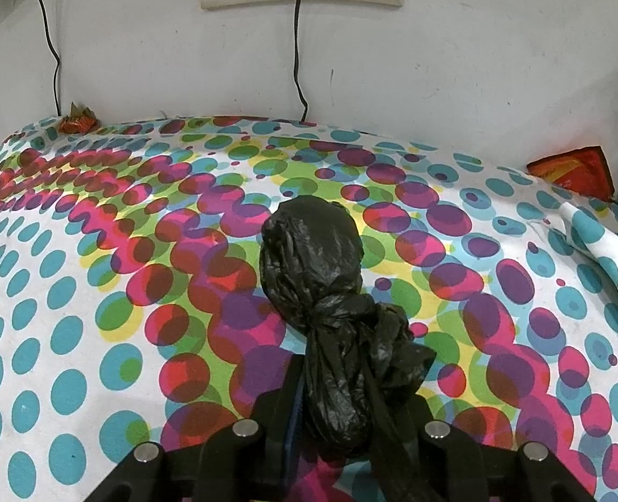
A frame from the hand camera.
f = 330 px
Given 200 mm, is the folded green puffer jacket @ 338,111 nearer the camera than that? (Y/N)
The camera can't see the folded green puffer jacket from here.

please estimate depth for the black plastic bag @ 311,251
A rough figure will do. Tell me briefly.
118 mm or so.

